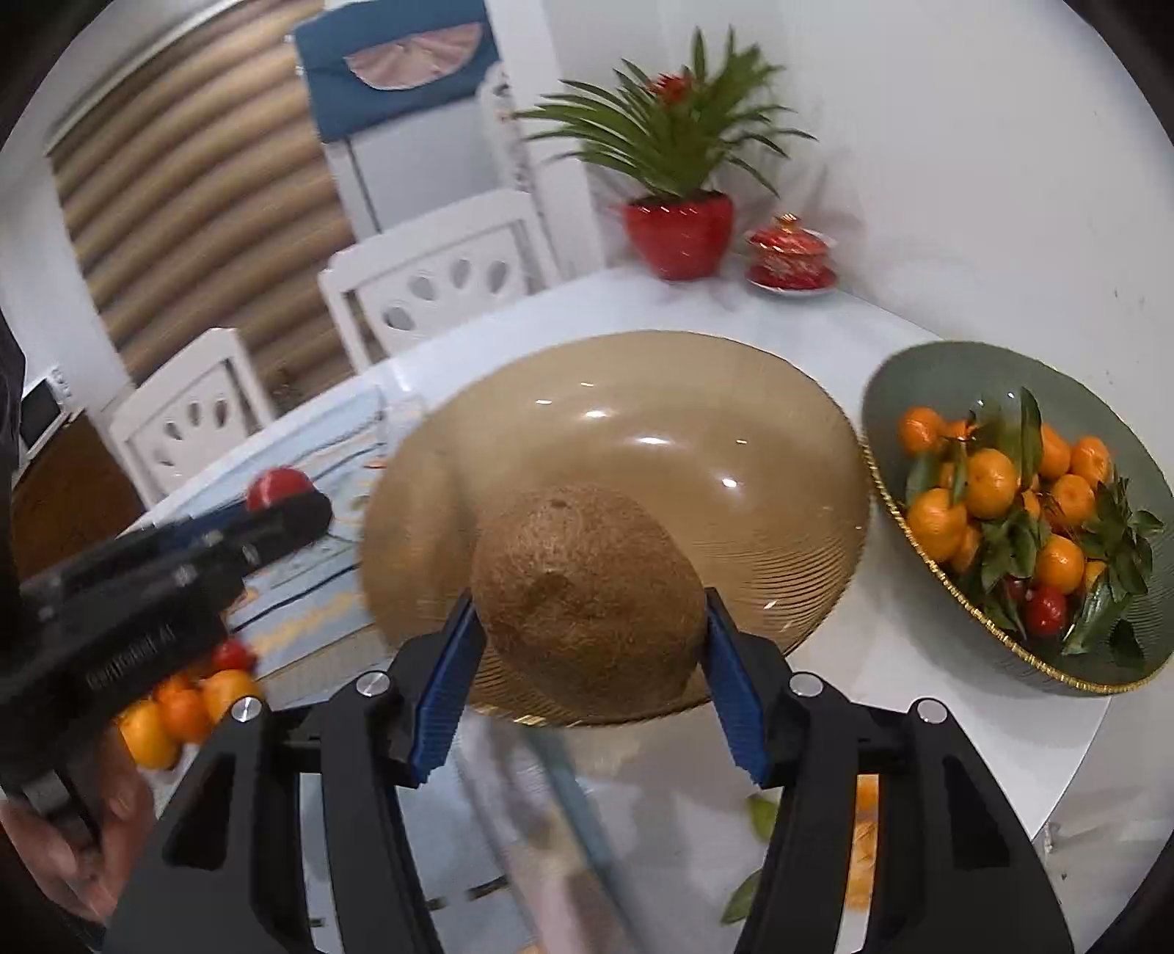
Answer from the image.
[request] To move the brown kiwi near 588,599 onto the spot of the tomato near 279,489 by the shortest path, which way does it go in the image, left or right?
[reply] left
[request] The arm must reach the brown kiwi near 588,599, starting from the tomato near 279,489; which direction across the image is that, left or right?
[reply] right
